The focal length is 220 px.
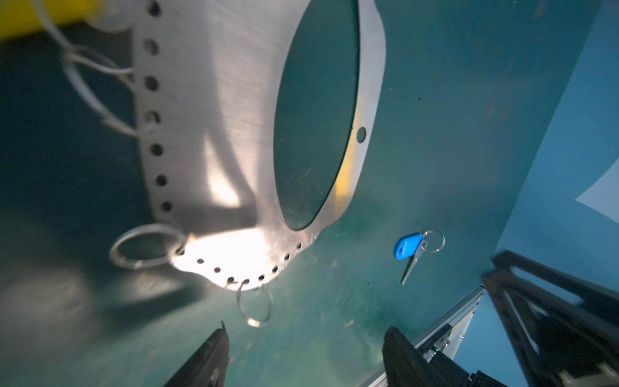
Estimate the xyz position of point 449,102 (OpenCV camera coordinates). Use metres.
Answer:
(0.121, -0.088, 0.181)

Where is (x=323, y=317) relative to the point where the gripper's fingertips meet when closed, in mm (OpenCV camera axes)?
(16, 25, 80)

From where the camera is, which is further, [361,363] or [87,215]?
[361,363]

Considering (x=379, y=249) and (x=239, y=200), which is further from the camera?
(x=379, y=249)

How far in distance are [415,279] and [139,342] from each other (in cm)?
27.1

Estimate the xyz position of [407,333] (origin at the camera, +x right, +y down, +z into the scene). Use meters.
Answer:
(0.151, 0.161, 0.319)

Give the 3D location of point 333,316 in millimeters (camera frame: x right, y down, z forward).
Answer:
(24, 79, 183)

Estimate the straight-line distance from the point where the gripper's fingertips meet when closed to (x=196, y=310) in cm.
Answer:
5.4

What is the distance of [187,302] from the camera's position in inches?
4.04

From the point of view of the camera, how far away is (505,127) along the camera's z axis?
279 mm

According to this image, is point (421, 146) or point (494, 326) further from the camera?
point (494, 326)

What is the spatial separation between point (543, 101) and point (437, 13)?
35.1 centimetres

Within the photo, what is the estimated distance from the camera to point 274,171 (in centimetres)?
10.7

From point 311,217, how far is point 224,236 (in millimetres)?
52

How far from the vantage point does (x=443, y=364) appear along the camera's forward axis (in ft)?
1.226

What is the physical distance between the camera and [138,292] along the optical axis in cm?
8.9

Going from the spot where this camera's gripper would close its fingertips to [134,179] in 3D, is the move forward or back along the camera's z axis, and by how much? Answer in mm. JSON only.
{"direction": "back", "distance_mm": 18}

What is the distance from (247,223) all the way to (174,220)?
0.031 metres

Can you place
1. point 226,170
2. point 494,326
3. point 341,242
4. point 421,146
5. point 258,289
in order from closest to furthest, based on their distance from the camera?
point 226,170, point 258,289, point 341,242, point 421,146, point 494,326

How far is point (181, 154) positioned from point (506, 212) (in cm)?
59.1

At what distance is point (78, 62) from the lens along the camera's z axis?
61mm

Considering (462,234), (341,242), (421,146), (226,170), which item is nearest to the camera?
(226,170)

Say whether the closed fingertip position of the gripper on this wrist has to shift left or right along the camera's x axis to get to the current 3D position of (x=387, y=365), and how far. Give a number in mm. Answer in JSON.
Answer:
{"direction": "right", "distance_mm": 34}

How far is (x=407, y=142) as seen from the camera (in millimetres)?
164

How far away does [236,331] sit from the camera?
0.126m

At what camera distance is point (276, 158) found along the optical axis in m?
0.105

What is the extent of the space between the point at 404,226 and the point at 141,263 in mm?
198
